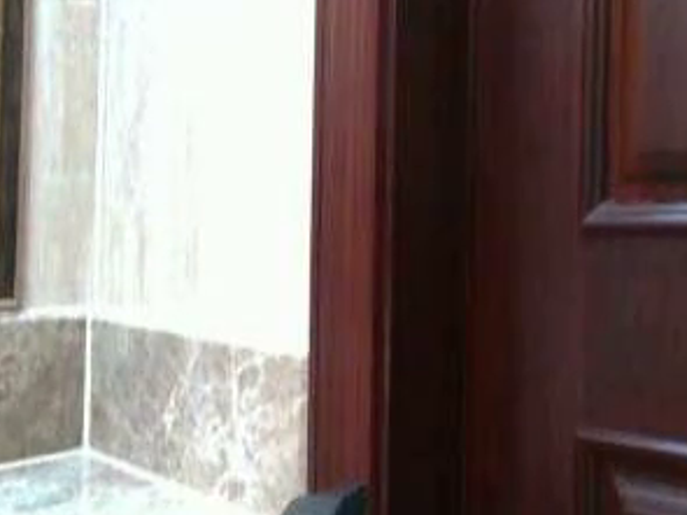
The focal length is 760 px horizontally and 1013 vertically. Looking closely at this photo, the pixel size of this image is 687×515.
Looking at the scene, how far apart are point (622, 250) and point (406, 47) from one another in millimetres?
219

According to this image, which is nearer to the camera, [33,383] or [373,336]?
[373,336]

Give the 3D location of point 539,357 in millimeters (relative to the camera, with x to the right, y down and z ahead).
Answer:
(168, 65, 633)

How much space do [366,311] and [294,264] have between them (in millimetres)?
107

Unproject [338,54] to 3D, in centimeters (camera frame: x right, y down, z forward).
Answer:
(-0.2, -12.6, 63.7)

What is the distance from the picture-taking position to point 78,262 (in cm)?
94.1

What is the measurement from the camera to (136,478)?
2.689 ft

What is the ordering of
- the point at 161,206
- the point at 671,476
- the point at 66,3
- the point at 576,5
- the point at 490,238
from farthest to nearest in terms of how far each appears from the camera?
the point at 66,3 > the point at 161,206 > the point at 490,238 > the point at 576,5 > the point at 671,476

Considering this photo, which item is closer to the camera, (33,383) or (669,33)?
(669,33)

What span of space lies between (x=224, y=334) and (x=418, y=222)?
22.0cm

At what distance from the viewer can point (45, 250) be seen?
915mm

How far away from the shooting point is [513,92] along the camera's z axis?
65.7cm

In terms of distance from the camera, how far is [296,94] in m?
0.71

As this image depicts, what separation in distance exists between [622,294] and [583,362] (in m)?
0.06

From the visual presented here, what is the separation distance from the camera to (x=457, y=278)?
0.68 m

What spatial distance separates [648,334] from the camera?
1.835 feet

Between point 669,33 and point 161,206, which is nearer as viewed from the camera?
point 669,33

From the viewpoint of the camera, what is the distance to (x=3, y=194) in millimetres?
865

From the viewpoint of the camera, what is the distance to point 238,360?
734 mm

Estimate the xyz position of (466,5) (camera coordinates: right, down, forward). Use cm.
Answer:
(11.2, -17.2, 67.8)

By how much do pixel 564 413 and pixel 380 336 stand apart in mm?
161

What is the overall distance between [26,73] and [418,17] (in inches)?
18.23

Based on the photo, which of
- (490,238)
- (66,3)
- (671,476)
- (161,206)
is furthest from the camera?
(66,3)
